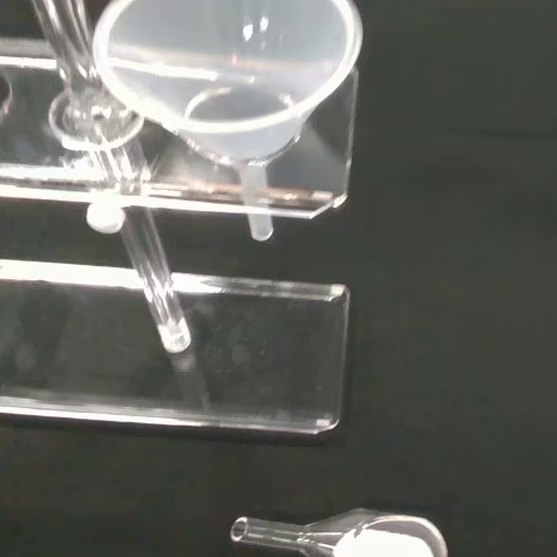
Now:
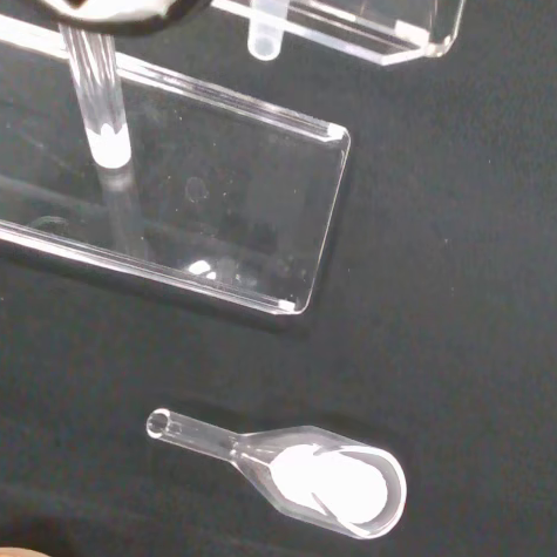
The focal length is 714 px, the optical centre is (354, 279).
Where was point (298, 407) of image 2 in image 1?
[346, 500]
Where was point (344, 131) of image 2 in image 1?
[343, 288]
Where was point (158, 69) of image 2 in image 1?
[202, 278]
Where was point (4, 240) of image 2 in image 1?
[109, 420]
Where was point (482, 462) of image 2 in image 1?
[507, 518]
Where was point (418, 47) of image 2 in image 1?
[327, 202]
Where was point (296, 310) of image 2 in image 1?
[330, 425]
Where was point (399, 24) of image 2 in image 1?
[315, 192]
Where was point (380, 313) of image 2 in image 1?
[397, 415]
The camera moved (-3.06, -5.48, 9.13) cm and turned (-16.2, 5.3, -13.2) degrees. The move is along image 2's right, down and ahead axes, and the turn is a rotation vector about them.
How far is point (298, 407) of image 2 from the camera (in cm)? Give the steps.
Match in image 1: (346, 500)
Lens distortion: small
Corrected for the turn = (346, 500) rotated by (16.2, -5.3, 13.2) degrees = (256, 279)
Shift in y = 279 − 407 = -128 px
Pixels from centre = 279 − 279 = 0 px
Depth = (focal length × move down − pixels from centre × move ahead) / shift = (714 × (-5.48) − 0 × 9.13) / (-128) = (-3912.72 − 0) / (-128) = -3912.72 / (-128) = 30.6 cm
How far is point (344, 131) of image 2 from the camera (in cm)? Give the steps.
Match in image 1: (343, 288)
Lens distortion: small
Corrected for the turn = (343, 288) rotated by (16.2, -5.3, 13.2) degrees = (297, 72)
Shift in y = 72 − 131 = -59 px
Pixels from centre = 72 − 279 = -207 px
Depth = (focal length × move down − pixels from centre × move ahead) / shift = (714 × (-5.48) − (-207) × 9.13) / (-59) = (-3912.72 − (-1889.91)) / (-59) = -2022.81 / (-59) = 34.3 cm
